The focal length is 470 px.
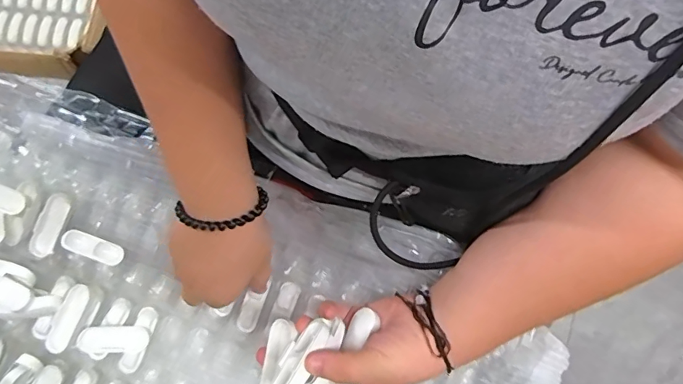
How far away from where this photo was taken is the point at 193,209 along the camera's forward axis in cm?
36.7

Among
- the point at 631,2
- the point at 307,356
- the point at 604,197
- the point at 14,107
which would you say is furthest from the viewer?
the point at 14,107

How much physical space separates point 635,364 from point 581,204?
92.5 cm

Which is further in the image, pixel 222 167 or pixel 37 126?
pixel 37 126

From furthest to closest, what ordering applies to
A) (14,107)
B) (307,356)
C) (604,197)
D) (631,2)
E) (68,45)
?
(68,45), (14,107), (307,356), (604,197), (631,2)

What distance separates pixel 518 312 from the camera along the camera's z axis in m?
0.352

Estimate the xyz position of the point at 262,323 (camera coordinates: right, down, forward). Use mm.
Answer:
(-79, 131, 481)

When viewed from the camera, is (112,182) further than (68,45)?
No

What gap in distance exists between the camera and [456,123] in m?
0.226

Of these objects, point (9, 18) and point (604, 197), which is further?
point (9, 18)

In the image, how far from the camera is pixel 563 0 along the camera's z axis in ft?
0.560

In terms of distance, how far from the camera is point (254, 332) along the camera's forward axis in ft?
1.585

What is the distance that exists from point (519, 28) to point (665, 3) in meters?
0.048

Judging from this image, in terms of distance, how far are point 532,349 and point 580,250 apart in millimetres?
134

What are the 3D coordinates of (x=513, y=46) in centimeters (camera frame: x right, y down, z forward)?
(6.9, -5.9, 18.6)

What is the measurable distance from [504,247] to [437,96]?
184 millimetres

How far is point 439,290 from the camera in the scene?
38.8cm

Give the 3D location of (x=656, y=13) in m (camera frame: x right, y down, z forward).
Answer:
(0.113, -0.064, 0.165)

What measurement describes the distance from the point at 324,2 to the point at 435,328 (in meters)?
0.272

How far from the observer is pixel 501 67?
19.3cm

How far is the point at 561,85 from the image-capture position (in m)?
0.193

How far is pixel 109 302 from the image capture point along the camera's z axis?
1.612 ft

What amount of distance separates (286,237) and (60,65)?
47.1cm
